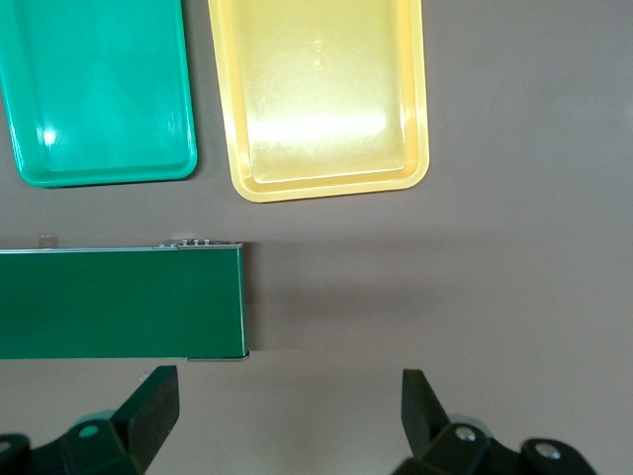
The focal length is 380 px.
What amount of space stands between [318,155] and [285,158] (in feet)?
0.154

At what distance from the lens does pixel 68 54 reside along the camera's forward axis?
51.7 centimetres

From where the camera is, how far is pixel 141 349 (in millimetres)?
514

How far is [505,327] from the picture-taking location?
564mm

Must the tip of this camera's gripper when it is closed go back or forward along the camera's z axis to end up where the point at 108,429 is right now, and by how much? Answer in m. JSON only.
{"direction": "back", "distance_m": 0.057}

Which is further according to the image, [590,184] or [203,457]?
[203,457]

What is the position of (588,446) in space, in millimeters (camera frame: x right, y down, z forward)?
(420, 323, 591)

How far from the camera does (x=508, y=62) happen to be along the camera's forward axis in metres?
0.503

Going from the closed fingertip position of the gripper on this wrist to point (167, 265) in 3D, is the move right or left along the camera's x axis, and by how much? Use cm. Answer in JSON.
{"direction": "left", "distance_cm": 18.5}

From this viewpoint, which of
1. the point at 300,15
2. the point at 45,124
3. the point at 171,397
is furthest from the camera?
the point at 45,124

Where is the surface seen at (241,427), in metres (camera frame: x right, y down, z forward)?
(-0.122, 0.300, 0.604)

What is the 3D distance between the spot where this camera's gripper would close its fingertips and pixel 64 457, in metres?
0.086

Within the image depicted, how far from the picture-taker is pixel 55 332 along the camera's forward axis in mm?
514

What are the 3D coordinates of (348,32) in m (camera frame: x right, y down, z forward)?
(0.039, -0.273, 0.502)

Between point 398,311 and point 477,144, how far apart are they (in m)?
0.259

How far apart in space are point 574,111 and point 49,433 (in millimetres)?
926

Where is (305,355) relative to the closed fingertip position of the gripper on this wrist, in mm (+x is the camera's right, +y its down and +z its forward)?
(-10, 117, 416)

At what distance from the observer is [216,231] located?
1.814 ft

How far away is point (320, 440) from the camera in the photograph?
603 mm

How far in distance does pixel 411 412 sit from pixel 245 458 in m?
0.583

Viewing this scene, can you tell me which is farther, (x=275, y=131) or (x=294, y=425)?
(x=294, y=425)

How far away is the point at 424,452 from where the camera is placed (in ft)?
0.352

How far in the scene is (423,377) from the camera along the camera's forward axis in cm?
13.6

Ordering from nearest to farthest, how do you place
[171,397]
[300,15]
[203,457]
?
[171,397]
[300,15]
[203,457]

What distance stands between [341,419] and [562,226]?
434 millimetres

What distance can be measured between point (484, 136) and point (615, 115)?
0.176 meters
